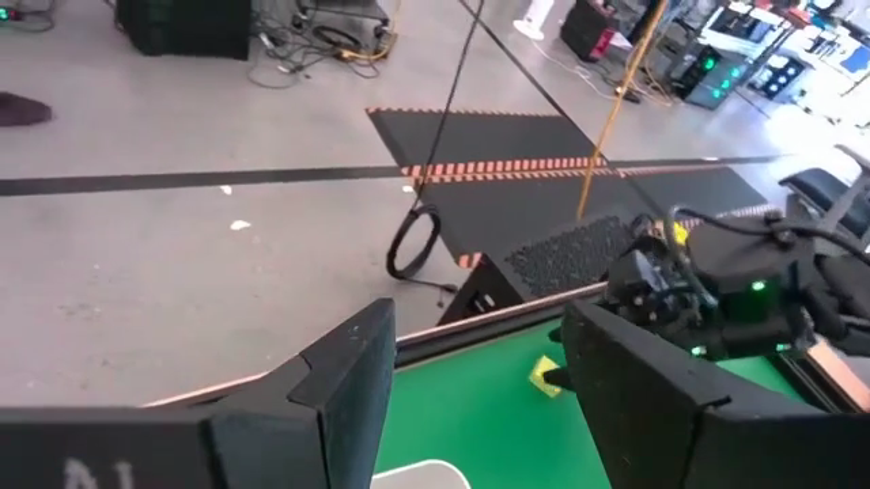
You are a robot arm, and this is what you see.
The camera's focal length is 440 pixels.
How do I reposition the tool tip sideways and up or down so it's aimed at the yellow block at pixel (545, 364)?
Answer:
right 10.3 centimeters; down 22.0 centimeters
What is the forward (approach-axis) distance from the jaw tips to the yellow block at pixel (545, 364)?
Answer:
about 30.1 centimeters
